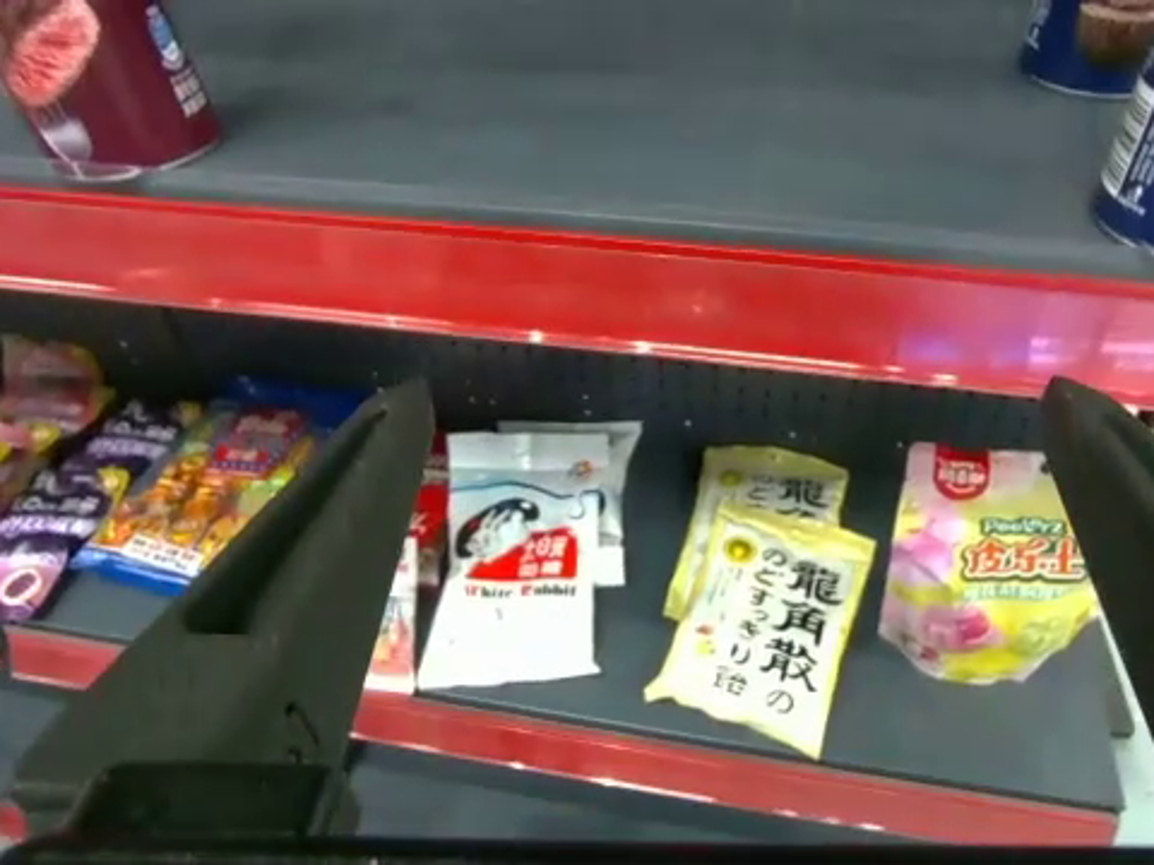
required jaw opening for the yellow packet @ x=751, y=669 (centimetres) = 11.8
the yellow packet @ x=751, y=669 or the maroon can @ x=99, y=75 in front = maroon can
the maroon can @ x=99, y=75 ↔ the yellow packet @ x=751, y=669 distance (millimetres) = 507
